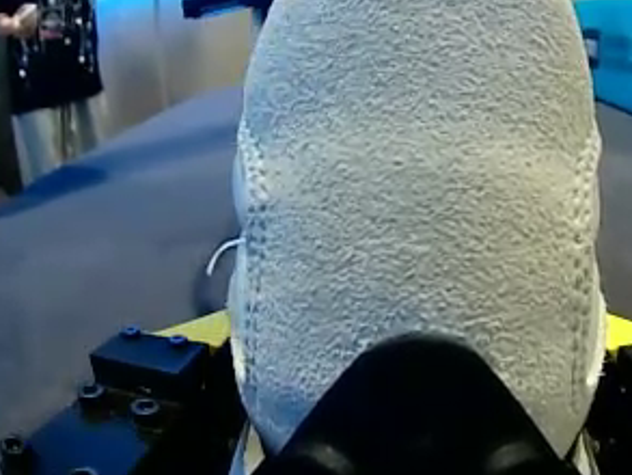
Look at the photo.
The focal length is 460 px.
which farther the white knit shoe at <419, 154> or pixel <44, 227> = Pixel <44, 227>
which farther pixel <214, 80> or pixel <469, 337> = Pixel <214, 80>
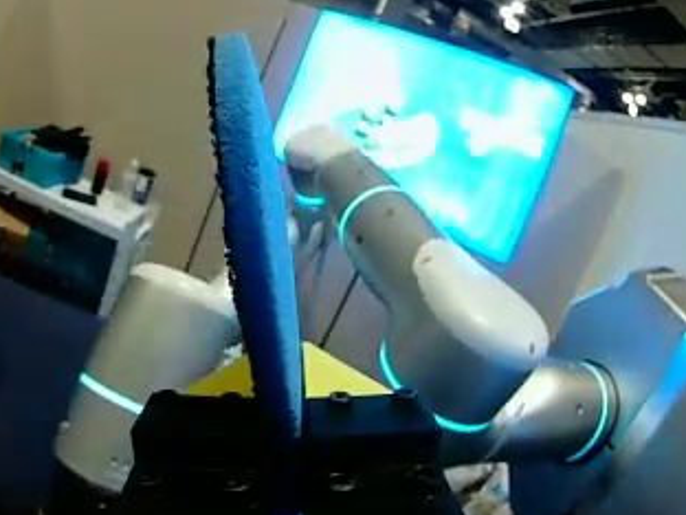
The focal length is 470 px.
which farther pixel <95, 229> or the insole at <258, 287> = Pixel <95, 229>
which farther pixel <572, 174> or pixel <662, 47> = Pixel <662, 47>
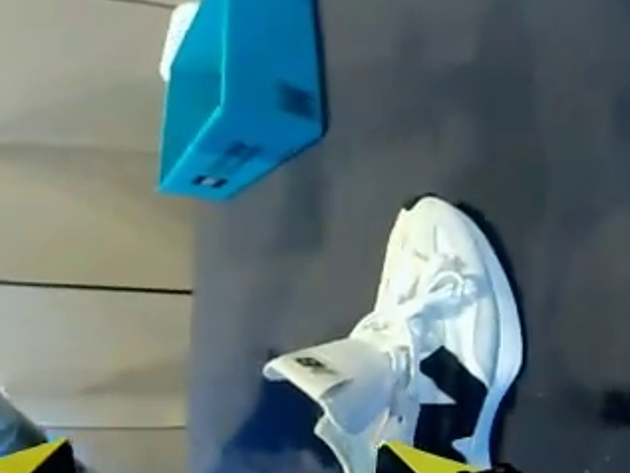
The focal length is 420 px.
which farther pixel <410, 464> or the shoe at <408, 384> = The shoe at <408, 384>
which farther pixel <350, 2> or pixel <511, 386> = Pixel <350, 2>
